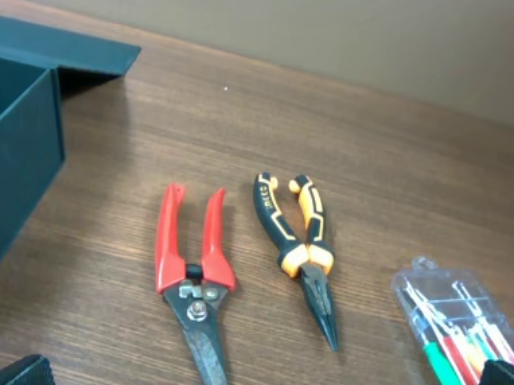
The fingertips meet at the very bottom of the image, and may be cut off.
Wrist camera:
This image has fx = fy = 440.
The gap from the gripper tips to the red pliers is around 7.4 inches.
